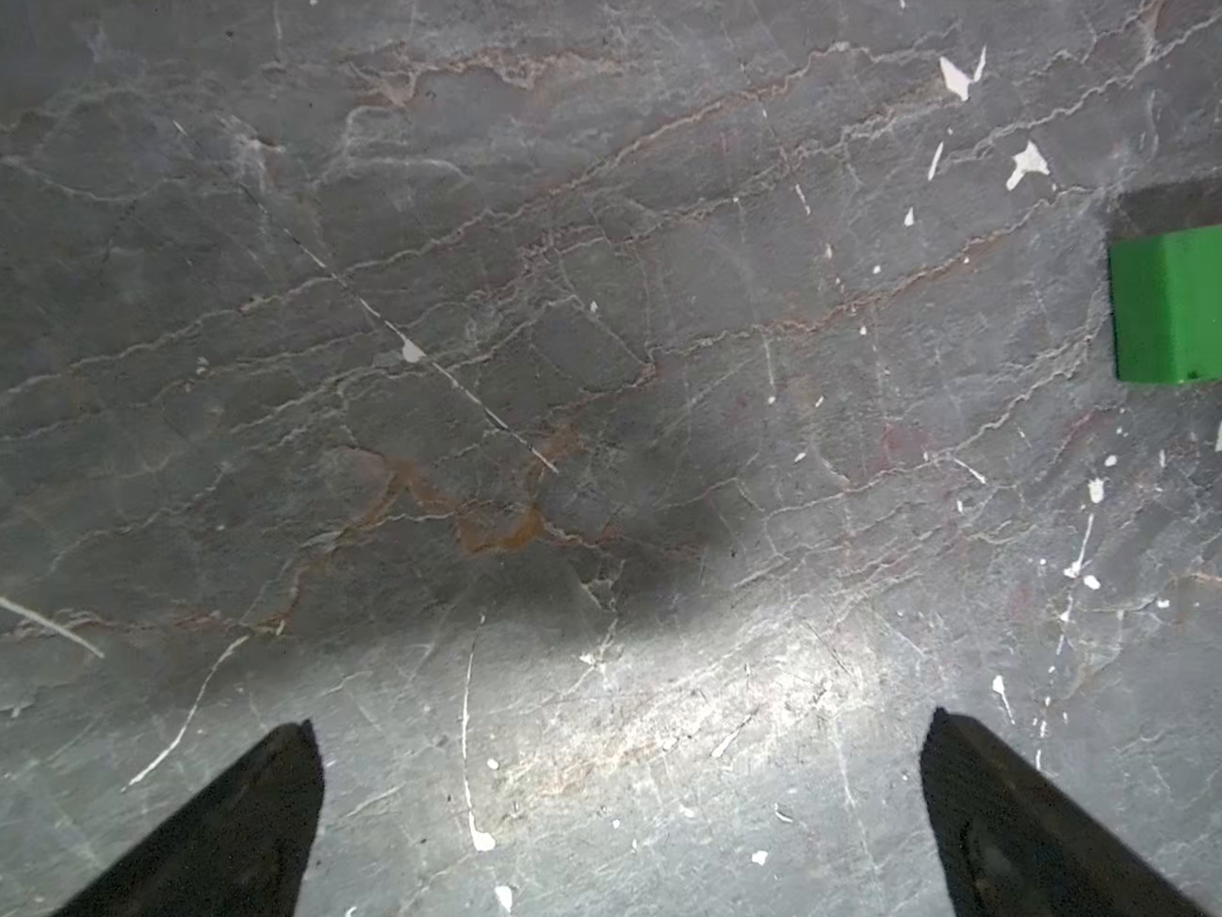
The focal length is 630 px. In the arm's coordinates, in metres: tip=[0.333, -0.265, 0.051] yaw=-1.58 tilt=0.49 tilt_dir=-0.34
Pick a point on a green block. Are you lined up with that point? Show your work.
Green block: pixel (1194, 284)
Spot straight below the gripper: (593, 665)
Error right in the picture ≈ 0.125 m
Error up in the picture ≈ 0.074 m
Picture right, in the arm's axes = (cos(yaw), sin(yaw)) = (cos(-1.58), sin(-1.58)) = (-0.009, -1.000)
Picture up, in the arm's axes = (-sin(yaw), cos(yaw)) = (1.000, -0.009)
Move = error right * picture right + error up * picture up = 0.125 * (-0.009, -1.000) + 0.074 * (1.000, -0.009) = (0.073, -0.126) m
Target = tip + move = (0.333, -0.265) + (0.073, -0.126) = (0.406, -0.391) m
Length of the move = sqrt(0.073^2 + (-0.126)^2) = 0.146 m
Lined up (within 0.02 m)? 0.146 >= 0.02, so no
